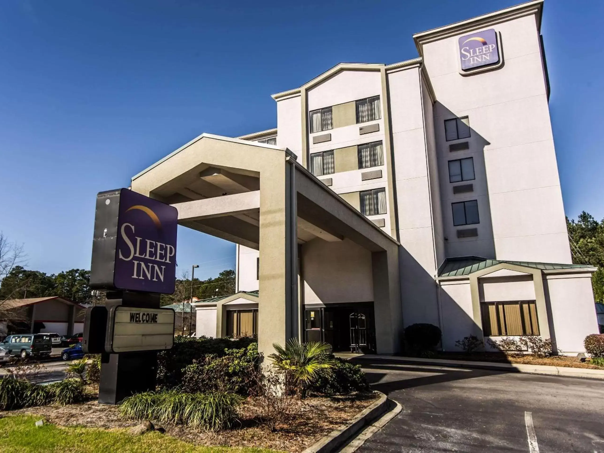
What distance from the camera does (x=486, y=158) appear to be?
1016 inches

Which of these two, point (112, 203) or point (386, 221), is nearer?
point (112, 203)

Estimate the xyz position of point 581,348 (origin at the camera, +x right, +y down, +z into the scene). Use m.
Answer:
(12.57, 5.48, 19.22)

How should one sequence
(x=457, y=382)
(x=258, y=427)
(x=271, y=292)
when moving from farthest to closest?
(x=457, y=382) > (x=271, y=292) > (x=258, y=427)

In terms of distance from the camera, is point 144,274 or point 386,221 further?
point 386,221

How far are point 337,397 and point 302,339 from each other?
13.4m

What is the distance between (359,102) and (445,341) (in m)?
14.8

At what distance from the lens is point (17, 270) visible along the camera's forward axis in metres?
50.0

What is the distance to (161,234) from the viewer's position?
10852 mm

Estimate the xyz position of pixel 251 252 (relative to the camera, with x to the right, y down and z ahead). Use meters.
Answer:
(-3.26, 1.68, 27.20)

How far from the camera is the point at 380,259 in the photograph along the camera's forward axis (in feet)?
71.3

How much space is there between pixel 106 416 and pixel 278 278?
5052 millimetres

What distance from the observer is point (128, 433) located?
6.75m

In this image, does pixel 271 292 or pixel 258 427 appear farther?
pixel 271 292

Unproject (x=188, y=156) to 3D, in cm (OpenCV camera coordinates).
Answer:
(-369, -227, 1355)

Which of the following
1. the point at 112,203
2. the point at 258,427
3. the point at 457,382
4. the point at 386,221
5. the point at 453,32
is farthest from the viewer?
the point at 453,32

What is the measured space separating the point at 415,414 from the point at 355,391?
185 centimetres

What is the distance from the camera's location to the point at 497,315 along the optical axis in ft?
69.3

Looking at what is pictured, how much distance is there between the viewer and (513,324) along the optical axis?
2068 centimetres

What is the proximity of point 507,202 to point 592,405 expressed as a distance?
1635 centimetres

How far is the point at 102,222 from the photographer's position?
31.3 ft

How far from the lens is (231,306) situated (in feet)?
87.1

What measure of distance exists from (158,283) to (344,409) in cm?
530
